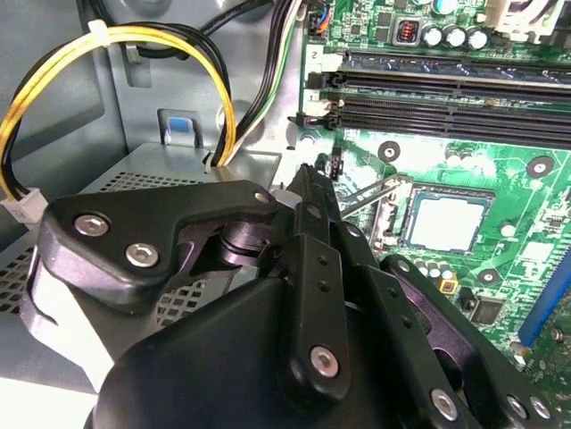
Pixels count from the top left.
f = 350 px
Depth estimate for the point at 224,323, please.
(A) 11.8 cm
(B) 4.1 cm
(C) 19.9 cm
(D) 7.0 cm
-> (D)
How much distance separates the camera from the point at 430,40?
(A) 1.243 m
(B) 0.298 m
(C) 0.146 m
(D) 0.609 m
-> (C)
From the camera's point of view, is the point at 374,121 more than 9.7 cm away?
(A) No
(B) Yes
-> (B)
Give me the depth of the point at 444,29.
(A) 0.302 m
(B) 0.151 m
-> (B)
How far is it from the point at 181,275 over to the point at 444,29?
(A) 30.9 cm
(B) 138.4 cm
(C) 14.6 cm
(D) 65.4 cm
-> (C)
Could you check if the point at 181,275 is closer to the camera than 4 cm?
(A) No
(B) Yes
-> (A)
